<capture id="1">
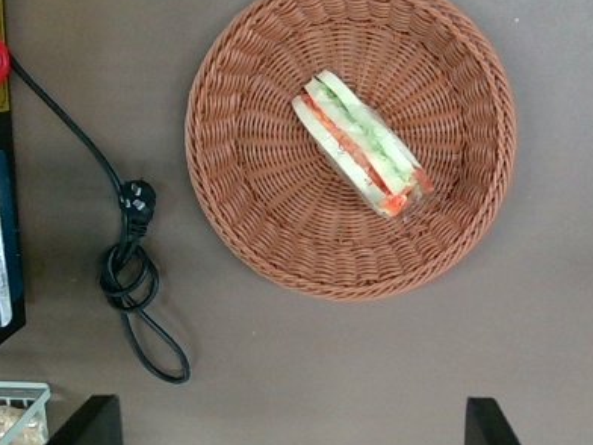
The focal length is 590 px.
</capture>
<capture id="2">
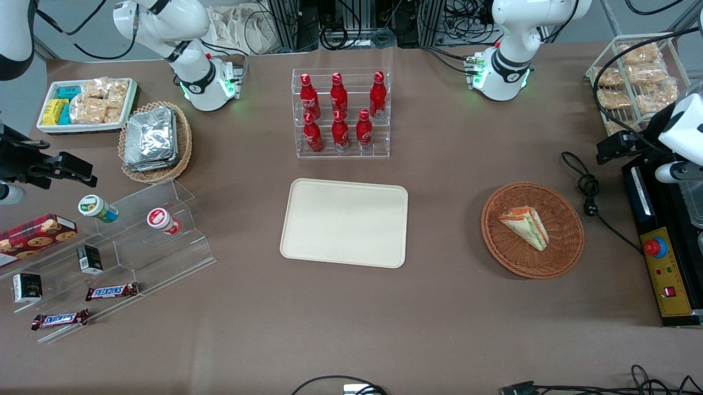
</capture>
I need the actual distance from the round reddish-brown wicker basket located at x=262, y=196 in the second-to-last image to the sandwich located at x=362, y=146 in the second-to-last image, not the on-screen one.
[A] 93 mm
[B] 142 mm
B

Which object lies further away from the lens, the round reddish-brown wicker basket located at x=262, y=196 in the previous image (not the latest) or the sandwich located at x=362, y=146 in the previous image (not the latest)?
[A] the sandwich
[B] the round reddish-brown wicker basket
B

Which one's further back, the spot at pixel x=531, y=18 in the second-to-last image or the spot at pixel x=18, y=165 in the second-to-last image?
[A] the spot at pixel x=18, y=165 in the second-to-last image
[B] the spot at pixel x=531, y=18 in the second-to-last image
A

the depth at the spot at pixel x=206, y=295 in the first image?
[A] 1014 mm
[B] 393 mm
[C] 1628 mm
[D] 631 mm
D

